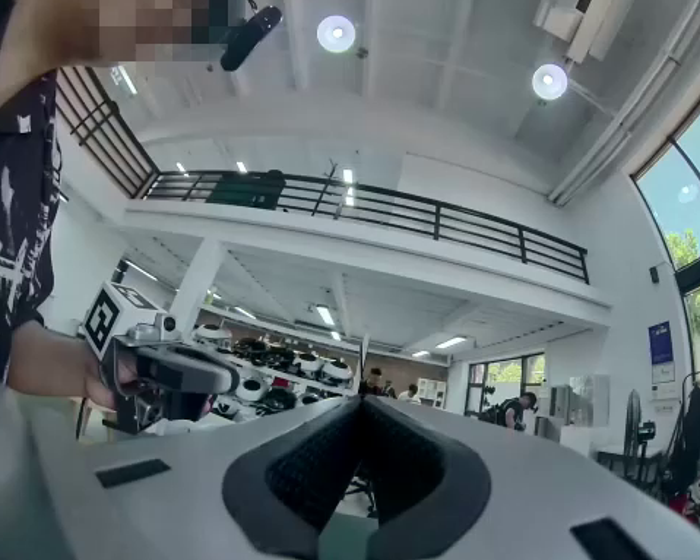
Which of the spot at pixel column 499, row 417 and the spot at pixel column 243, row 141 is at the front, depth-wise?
The spot at pixel column 499, row 417.
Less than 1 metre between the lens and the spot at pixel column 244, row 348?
No.
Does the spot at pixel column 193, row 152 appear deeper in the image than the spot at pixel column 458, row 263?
Yes.
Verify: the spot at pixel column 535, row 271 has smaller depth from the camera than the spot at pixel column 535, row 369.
Yes.
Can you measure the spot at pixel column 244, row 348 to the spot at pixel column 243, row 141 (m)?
6.67 metres.
